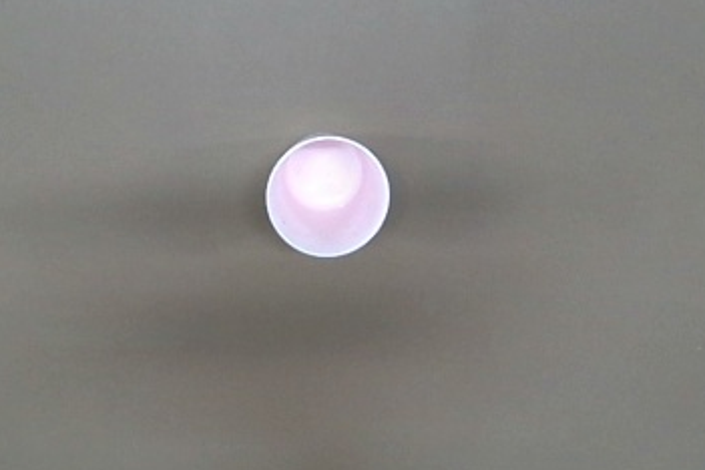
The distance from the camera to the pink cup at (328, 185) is 560 mm.
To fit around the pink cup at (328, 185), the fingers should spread 86 mm.
